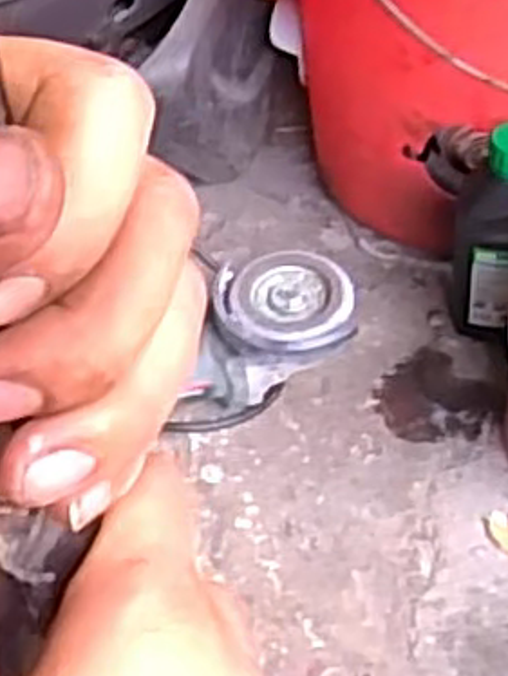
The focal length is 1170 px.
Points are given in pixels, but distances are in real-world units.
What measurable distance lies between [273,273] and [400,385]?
0.450 ft

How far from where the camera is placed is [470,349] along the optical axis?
36.43 inches

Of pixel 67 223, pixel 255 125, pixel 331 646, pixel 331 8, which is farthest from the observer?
pixel 255 125

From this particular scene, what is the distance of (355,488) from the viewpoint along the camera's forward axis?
33.29 inches

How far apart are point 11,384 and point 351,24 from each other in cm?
71.7

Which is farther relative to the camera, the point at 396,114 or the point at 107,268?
the point at 396,114

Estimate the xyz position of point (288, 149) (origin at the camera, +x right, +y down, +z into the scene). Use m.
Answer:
(0.033, -0.182, 1.115)

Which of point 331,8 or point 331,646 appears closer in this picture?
point 331,646

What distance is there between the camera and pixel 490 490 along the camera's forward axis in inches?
32.95

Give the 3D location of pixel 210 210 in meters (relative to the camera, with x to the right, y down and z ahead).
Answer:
(-0.039, -0.115, 1.045)

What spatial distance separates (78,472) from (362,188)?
0.790 m

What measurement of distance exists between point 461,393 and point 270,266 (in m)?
0.176

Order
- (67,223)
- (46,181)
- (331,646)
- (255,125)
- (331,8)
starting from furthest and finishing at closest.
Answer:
(255,125) → (331,8) → (331,646) → (67,223) → (46,181)

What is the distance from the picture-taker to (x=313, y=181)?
1.071m

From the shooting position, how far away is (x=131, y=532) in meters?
0.246

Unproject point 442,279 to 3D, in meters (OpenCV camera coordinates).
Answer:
(0.157, -0.050, 0.979)

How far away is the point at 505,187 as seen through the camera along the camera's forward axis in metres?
0.810

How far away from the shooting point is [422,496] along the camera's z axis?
0.838 meters

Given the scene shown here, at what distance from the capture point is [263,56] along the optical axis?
3.448 feet

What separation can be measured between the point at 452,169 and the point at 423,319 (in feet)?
0.405

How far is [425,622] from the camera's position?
0.775 meters

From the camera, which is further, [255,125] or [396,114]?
[255,125]
